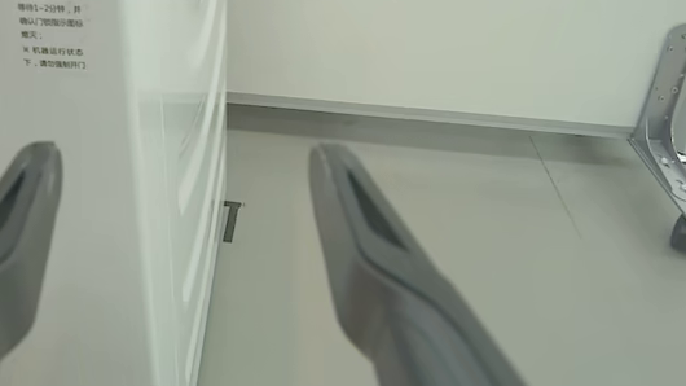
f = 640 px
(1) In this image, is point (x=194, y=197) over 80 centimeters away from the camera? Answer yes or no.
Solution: No.
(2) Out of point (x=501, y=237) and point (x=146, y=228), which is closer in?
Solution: Point (x=146, y=228).
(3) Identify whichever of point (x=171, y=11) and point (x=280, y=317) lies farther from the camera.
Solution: Point (x=280, y=317).
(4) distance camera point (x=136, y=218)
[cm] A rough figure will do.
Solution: Approximately 30 centimeters.
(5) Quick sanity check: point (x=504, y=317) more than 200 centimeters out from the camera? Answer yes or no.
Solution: No.
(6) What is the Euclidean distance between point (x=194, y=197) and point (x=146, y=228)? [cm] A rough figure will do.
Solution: Approximately 17 centimeters.
